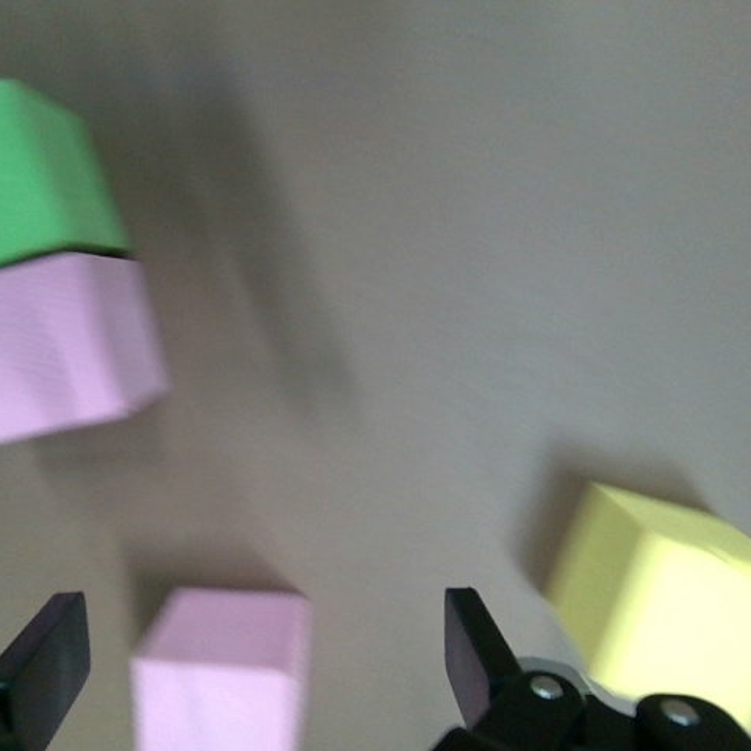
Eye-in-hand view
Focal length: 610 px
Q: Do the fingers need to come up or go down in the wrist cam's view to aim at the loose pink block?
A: down
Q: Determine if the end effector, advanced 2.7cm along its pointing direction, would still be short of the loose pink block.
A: yes
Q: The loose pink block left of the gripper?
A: yes
